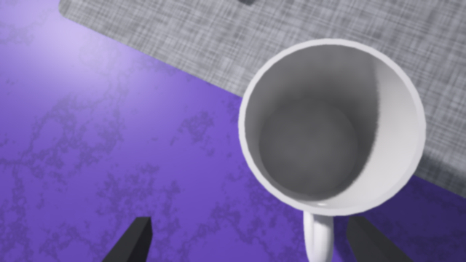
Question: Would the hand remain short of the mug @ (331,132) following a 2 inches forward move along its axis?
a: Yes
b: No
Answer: a

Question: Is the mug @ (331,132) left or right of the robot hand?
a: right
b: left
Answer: a

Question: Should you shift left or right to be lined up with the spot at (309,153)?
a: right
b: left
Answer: a

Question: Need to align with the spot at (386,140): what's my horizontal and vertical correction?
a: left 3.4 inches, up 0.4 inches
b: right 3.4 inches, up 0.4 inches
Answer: b

